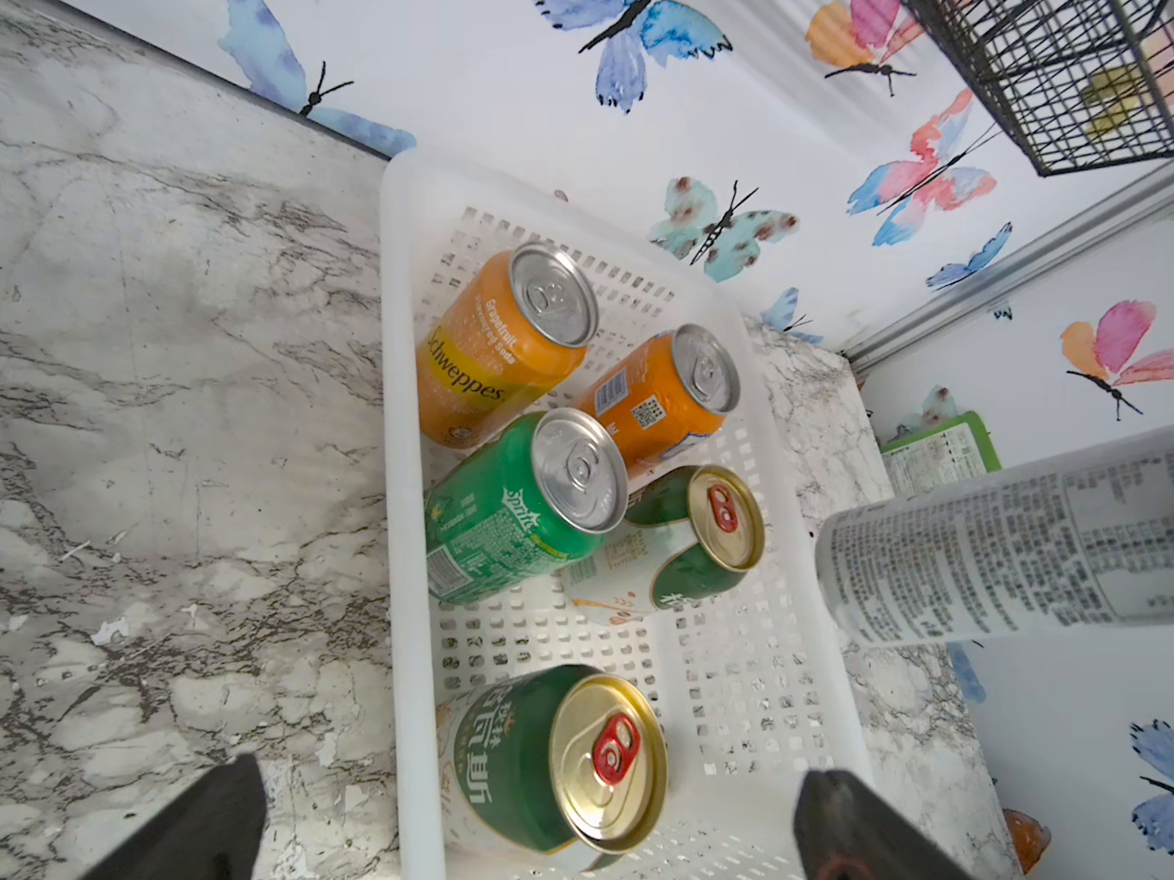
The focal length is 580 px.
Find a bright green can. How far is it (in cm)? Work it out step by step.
Pixel: (523, 511)
Endpoints: (491, 441), (545, 572)
Span in pixels = √((545 − 491)² + (572 − 441)²) = 142 px
Physical span ≈ 5.7 cm
Distance from the camera = focal length × physical span ÷ span in pixels = 580 × 5.7 ÷ 142 = 23.3 cm
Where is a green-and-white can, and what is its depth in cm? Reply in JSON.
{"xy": [684, 548], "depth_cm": 27.7}
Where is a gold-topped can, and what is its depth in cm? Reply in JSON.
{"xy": [551, 741], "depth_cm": 18.6}
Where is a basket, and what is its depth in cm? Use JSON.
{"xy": [736, 666], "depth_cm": 35.4}
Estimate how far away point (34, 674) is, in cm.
21.6
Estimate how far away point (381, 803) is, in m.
0.267
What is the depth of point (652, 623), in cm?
39.2
